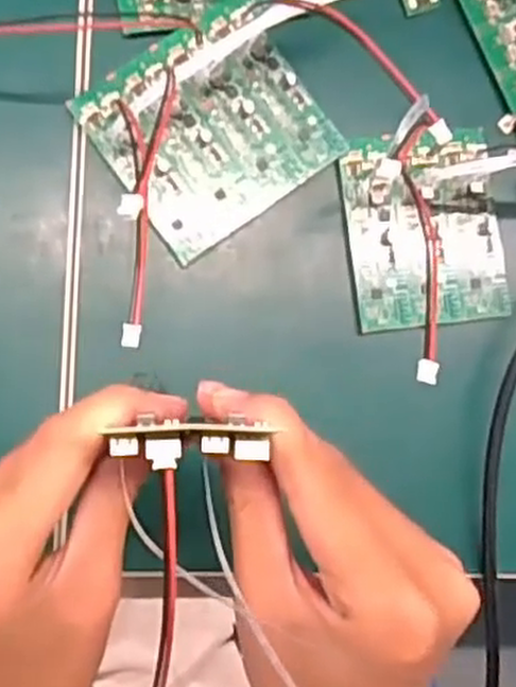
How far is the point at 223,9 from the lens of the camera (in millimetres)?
344

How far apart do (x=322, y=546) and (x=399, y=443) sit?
142 millimetres

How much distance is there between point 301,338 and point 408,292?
5.0 cm

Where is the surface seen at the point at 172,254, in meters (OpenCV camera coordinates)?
(-0.036, -0.037, 0.339)

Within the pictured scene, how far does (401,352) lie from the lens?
14.01 inches

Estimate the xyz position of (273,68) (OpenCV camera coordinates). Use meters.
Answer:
(0.007, -0.117, 0.345)

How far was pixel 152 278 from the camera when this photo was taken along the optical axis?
1.116 ft

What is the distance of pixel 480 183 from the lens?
14.00 inches

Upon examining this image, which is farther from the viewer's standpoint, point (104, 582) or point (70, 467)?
point (104, 582)

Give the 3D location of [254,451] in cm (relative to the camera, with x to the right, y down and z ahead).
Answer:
(-0.1, 2.6, 20.3)

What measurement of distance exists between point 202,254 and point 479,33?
16.0 cm

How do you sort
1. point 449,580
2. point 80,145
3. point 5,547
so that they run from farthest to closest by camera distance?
point 80,145 → point 449,580 → point 5,547

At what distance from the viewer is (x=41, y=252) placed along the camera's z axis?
335 millimetres

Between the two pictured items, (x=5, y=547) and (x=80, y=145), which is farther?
(x=80, y=145)

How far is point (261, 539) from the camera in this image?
9.46 inches

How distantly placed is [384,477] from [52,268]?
166 millimetres

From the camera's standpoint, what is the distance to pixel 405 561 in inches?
8.80

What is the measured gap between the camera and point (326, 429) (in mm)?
355

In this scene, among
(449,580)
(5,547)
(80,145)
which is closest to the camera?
(5,547)

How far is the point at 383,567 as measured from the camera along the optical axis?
0.218 m

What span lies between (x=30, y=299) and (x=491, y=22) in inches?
9.29

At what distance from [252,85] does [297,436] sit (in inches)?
7.02

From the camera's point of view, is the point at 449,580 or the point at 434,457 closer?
the point at 449,580
